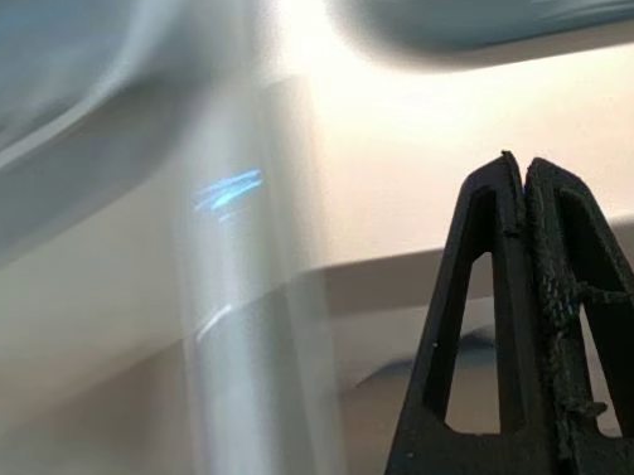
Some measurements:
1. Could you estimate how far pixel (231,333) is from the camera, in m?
Approx. 0.483 metres.
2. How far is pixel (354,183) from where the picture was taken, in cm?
Approx. 48.9 centimetres.
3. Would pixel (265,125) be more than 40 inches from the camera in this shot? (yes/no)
No.
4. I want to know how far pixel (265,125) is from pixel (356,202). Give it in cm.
Approx. 9.2 centimetres.
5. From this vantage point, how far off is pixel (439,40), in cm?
Approx. 49.0 centimetres.
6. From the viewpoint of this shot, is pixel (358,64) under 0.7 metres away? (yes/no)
Yes.
